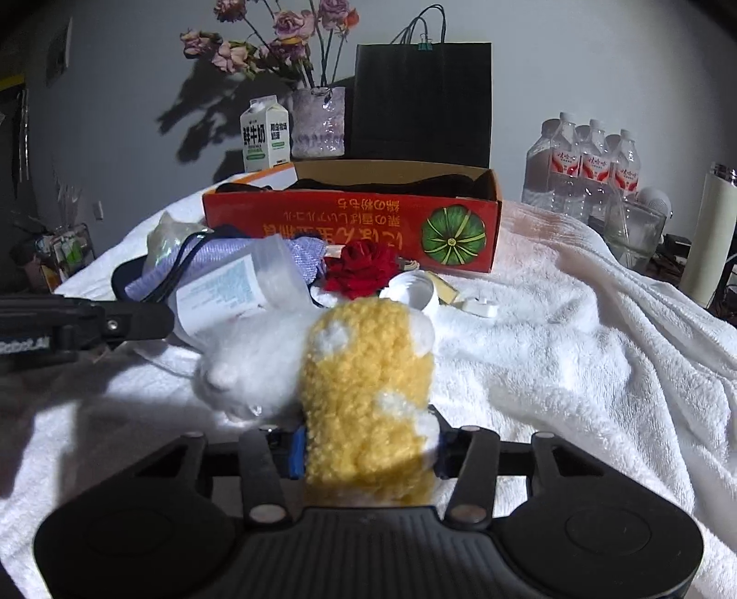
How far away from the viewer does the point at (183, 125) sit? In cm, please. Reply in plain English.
The depth of the point at (183, 125) is 76.3 cm.

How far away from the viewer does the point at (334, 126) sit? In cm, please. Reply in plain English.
The depth of the point at (334, 126) is 54.9 cm.

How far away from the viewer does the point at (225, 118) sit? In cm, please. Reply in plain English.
The depth of the point at (225, 118) is 71.7 cm.

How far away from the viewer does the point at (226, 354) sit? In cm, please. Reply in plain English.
The depth of the point at (226, 354) is 13.9 cm.

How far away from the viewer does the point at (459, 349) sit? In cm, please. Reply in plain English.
The depth of the point at (459, 349) is 20.9 cm.

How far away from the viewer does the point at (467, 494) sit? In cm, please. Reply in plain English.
The depth of the point at (467, 494) is 6.1 cm.

